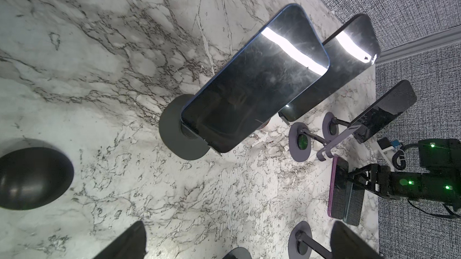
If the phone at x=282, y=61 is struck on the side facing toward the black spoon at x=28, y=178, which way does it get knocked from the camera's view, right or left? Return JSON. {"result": "right"}
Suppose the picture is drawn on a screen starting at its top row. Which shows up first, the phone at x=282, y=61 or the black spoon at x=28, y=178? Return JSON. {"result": "the phone"}
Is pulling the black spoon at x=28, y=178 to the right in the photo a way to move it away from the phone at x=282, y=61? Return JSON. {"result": "no"}
